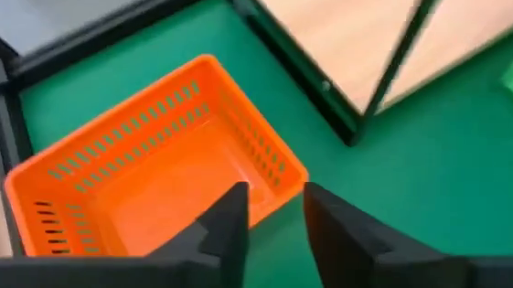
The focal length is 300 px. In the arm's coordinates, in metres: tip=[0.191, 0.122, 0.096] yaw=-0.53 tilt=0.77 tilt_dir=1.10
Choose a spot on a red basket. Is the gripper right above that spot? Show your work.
Red basket: pixel (154, 187)
Spot straight below the gripper: (271, 234)
Error right in the picture: about -0.090 m
Error up in the picture: about 0.035 m
Picture right, in the arm's axes = (cos(yaw), sin(yaw)) = (cos(-0.53), sin(-0.53)) = (0.863, -0.506)
Picture up, in the arm's axes = (-sin(yaw), cos(yaw)) = (0.506, 0.863)
Move = error right * picture right + error up * picture up = -0.090 * (0.863, -0.506) + 0.035 * (0.506, 0.863) = (-0.060, 0.076) m
Goal = tip + move = (0.191, 0.122) + (-0.060, 0.076) = (0.131, 0.198) m
Distance to move = sqrt((-0.060)^2 + 0.076^2) = 0.097 m
Lined up (within 0.02 m)? 0.097 >= 0.02, so no
